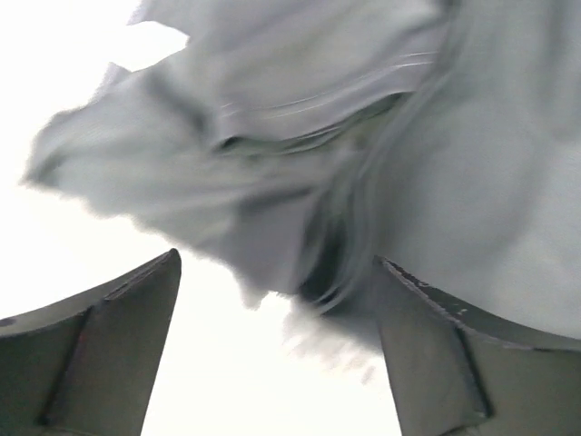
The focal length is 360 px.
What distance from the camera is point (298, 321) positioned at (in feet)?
0.65

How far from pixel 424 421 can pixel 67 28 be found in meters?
0.27

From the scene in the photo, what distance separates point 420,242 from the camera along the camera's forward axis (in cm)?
18.8

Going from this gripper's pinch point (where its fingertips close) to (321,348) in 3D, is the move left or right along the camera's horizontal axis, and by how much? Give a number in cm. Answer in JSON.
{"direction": "right", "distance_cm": 2.4}

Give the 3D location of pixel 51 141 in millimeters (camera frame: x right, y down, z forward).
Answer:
(-148, -49, 219)

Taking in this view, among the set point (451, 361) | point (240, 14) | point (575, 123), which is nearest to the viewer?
point (451, 361)

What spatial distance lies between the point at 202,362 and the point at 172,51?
18.3 cm

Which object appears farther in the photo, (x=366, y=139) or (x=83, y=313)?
(x=366, y=139)

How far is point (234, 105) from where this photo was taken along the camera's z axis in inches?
7.98

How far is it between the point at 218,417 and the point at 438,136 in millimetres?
199

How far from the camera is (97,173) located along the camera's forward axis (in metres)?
0.21

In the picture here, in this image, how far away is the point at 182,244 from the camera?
0.21 m

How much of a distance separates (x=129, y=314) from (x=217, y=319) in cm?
10.5

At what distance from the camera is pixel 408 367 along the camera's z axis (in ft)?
0.34

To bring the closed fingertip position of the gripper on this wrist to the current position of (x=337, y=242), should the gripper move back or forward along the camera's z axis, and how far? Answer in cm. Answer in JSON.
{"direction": "forward", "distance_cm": 4.5}

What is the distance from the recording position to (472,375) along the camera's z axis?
0.07 metres

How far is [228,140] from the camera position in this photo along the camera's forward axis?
0.20 metres

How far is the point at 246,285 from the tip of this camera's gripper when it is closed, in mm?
59

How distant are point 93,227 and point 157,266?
11.6 cm

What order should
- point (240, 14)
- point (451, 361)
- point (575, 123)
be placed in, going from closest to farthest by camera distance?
point (451, 361), point (575, 123), point (240, 14)

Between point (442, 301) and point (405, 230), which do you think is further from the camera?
point (405, 230)

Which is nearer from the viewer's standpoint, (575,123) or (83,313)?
(83,313)

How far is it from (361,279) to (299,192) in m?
0.06

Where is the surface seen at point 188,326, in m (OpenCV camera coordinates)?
(-0.059, 0.062, 0.206)

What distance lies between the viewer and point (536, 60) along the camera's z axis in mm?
180

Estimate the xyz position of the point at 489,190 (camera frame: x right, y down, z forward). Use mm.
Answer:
(104, -16, 183)

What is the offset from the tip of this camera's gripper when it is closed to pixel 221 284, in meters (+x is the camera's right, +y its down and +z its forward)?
(-0.033, 0.019, 0.054)
